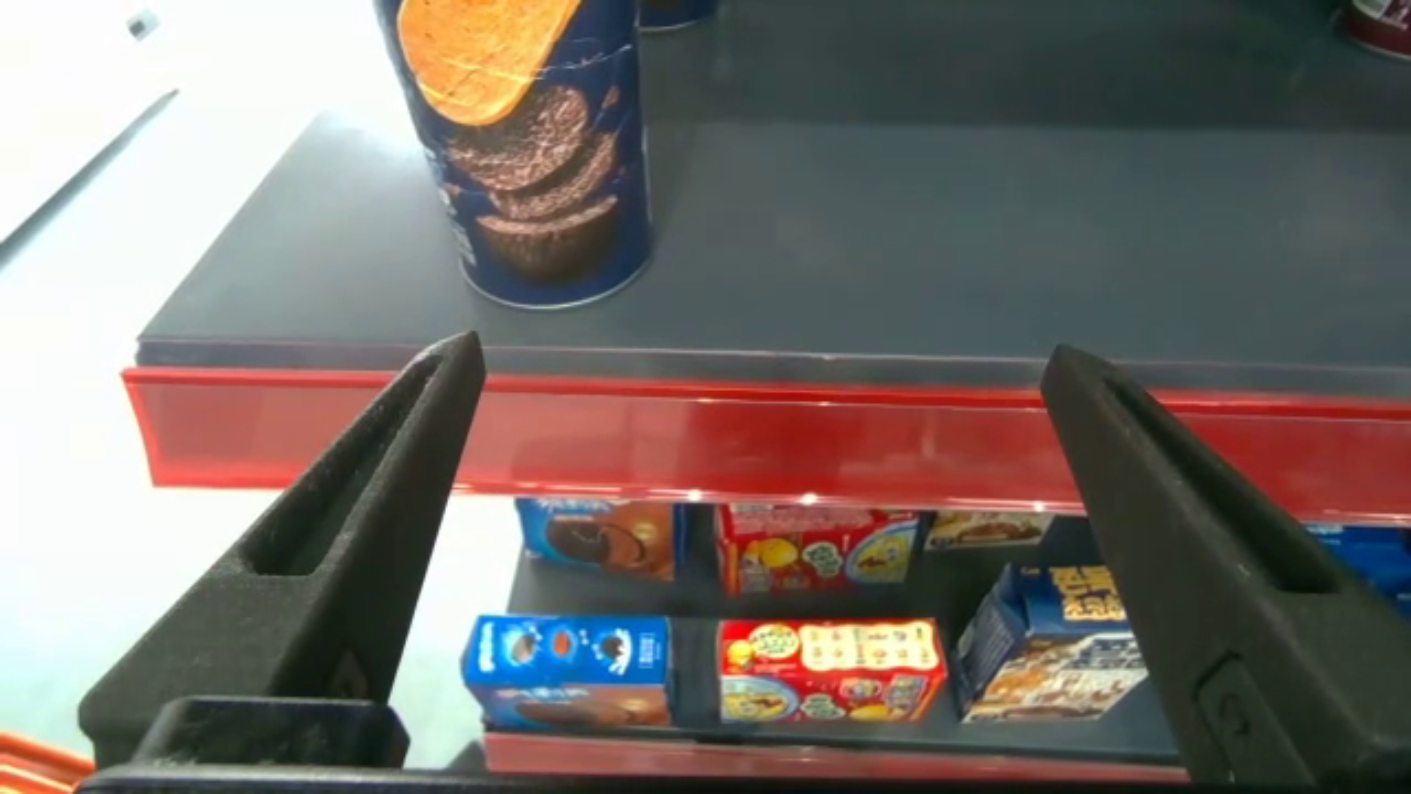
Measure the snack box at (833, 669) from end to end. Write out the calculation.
Physical size ~ 14.5 cm
Edges: (719, 669), (944, 669)
Size in pixels = 944 - 719 = 225 px
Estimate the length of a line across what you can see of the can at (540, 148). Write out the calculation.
Physical size ~ 6.0 cm
Edges: (427, 156), (643, 142)
Size in pixels = sqrt((643 - 427)**2 + (156 - 142)**2) = 216 px
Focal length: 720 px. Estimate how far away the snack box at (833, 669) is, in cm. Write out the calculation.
Distance = focal length * physical size / size in pixels = 720 * 14.5 / 225 = 46.4 cm
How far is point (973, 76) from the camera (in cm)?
32.8
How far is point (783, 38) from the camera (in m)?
0.360
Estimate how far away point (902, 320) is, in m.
0.223
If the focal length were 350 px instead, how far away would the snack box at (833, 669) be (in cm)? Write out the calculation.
Distance = focal length * physical size / size in pixels = 350 * 14.5 / 225 = 22.6 cm
